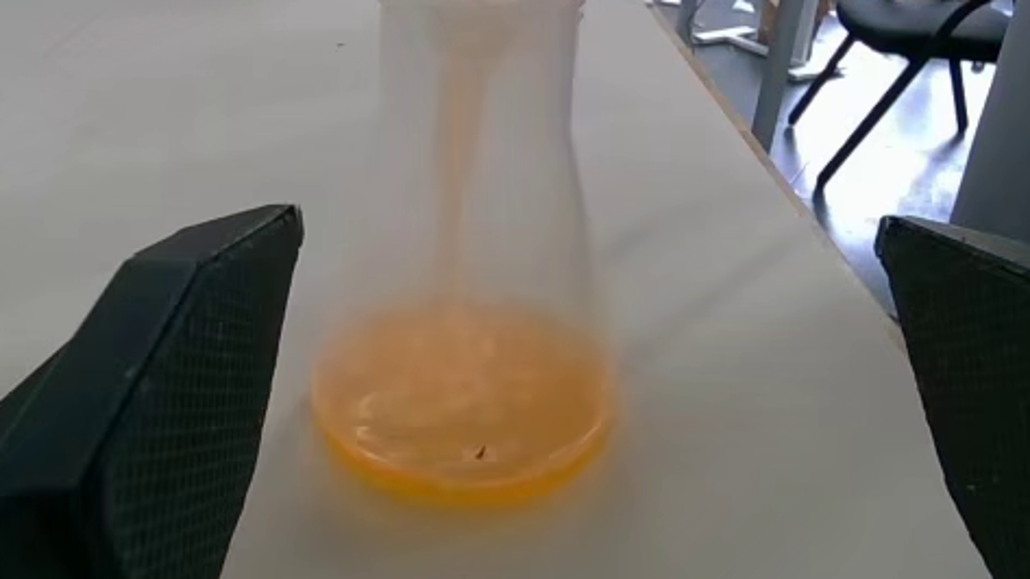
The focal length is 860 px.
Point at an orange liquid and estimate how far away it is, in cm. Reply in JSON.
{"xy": [467, 421], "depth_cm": 23.1}
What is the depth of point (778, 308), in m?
0.304
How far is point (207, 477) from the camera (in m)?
0.073
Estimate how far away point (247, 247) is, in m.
0.084
